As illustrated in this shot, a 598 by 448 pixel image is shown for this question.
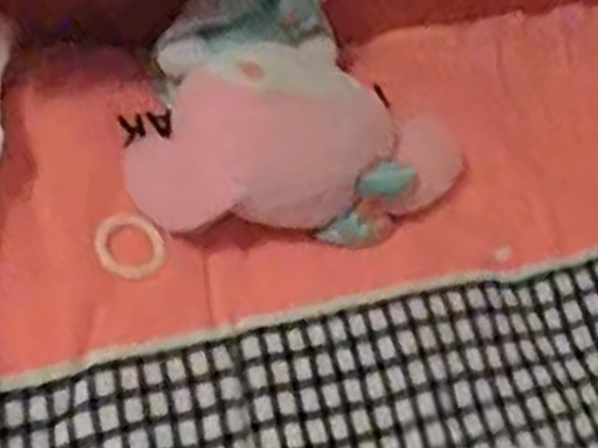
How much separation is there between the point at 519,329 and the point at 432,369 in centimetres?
8.0

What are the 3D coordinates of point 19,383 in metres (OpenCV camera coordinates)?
(-0.179, 0.102, 0.656)

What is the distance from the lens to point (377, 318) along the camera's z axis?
2.459 feet

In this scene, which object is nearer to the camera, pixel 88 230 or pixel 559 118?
pixel 88 230

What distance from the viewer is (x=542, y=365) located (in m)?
0.76

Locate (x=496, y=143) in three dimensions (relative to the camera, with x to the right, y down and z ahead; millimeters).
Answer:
(162, -66, 854)

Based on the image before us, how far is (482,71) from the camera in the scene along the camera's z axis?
2.974 feet

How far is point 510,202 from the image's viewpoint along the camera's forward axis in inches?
32.62

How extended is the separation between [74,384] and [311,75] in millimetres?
281

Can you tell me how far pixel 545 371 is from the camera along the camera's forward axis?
0.75 meters

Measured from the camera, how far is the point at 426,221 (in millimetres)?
799

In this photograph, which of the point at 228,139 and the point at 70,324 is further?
the point at 228,139

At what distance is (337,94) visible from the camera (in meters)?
0.77

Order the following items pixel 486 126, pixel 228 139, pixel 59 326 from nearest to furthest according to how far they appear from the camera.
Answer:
pixel 59 326 → pixel 228 139 → pixel 486 126

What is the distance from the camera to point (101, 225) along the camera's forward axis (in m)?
0.72

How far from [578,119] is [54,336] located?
47.8cm

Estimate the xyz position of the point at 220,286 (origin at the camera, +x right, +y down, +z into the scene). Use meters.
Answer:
(-0.056, 0.045, 0.736)

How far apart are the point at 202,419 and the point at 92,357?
8.3 cm

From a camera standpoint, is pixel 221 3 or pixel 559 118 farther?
pixel 559 118

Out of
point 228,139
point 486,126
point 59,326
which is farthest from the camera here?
point 486,126

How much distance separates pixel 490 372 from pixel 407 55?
305mm

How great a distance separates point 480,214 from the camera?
81.4 cm
